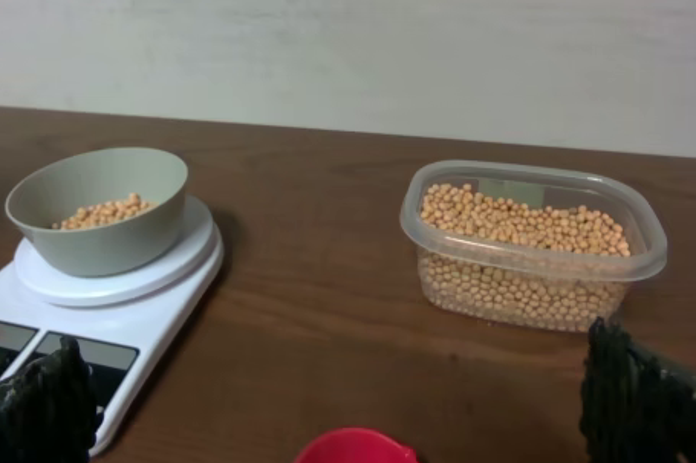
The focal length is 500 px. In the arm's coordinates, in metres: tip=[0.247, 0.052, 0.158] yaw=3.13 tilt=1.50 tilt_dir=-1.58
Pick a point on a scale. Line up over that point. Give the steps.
Scale: pixel (121, 310)
Spot straight below the gripper: below the picture
Error right in the picture ≈ -0.138 m
Error up in the picture ≈ 0.184 m
Picture right, in the arm's axes = (cos(yaw), sin(yaw)) = (cos(3.13), sin(3.13)) = (-1.000, 0.012)
Picture up, in the arm's axes = (-sin(yaw), cos(yaw)) = (-0.012, -1.000)
Move = error right × picture right + error up × picture up = -0.138 × (-1.000, 0.012) + 0.184 × (-0.012, -1.000) = (0.136, -0.186) m
Goal = tip + move = (0.247, 0.052) + (0.136, -0.186) = (0.383, -0.134) m
Distance to move = √(0.136² + (-0.186)²) = 0.230 m
Lined up to begin with (within 0.02 m)? 0.230 ≥ 0.02, so no
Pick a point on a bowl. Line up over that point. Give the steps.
Bowl: pixel (101, 174)
Spot straight below the gripper: below the picture
Error right in the picture ≈ -0.182 m
Error up in the picture ≈ 0.290 m
Picture right, in the arm's axes = (cos(yaw), sin(yaw)) = (cos(3.13), sin(3.13)) = (-1.000, 0.012)
Picture up, in the arm's axes = (-sin(yaw), cos(yaw)) = (-0.012, -1.000)
Move = error right × picture right + error up × picture up = -0.182 × (-1.000, 0.012) + 0.290 × (-0.012, -1.000) = (0.179, -0.292) m
Goal = tip + move = (0.247, 0.052) + (0.179, -0.292) = (0.426, -0.240) m
Distance to move = √(0.179² + (-0.292)²) = 0.342 m
Lined up to begin with (within 0.02 m)? 0.342 ≥ 0.02, so no
